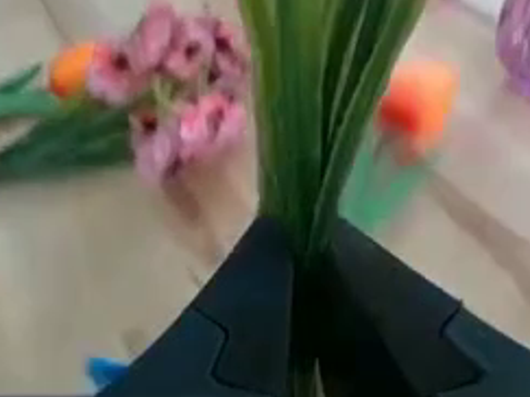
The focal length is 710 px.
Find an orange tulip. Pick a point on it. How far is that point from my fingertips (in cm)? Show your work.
Where the fingertips would meet: at (316, 253), depth: about 10.9 cm
Orange tulip: at (68, 66), depth: about 42.8 cm
Ahead = object depth - fingertip depth = 42.8 - 10.9 = 31.9 cm
Right of the fingertips: about -11.8 cm
Down from the fingertips: about -5.8 cm
Distance = sqrt(ahead^2 + right^2 + down^2) = sqrt(31.9^2 + (-11.8)^2 + (-5.8)^2) = 34.5 cm
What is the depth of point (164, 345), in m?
0.067
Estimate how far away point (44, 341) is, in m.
0.345
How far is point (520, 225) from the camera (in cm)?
33.4
